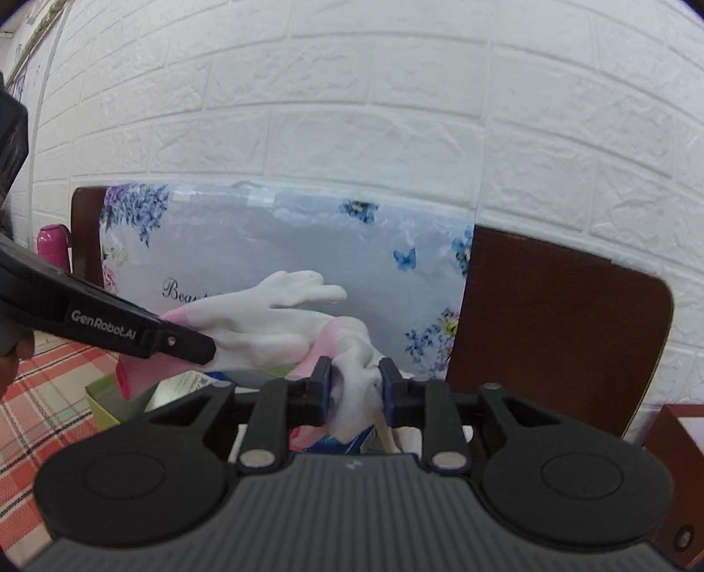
(1) Distance between the surface at (462,81) and the brown headboard at (550,335) please
Solution: I get 22.6 centimeters.
(2) The surface at (462,81) — depth?
Solution: 23.0 centimeters, roughly.
(3) From where this photo was taken, how far away is the brown headboard at (550,335)?
Solution: Estimated at 23.2 centimeters.
(4) Find the depth of the surface at (569,302).
Solution: Around 22.3 centimeters.
(5) Need depth of the surface at (518,420) from the camera.
Solution: Approximately 7.4 centimeters.
